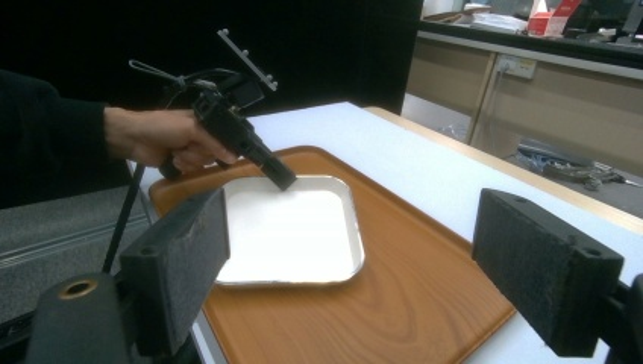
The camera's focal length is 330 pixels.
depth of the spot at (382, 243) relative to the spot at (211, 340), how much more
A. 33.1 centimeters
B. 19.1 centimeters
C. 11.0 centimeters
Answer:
C
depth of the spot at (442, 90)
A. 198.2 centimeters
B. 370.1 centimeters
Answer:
A
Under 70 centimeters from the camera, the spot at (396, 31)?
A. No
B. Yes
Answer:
A
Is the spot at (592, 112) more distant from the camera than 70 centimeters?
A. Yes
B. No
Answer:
A
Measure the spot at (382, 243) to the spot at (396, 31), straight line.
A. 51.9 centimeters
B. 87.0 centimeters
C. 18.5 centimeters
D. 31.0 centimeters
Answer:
B
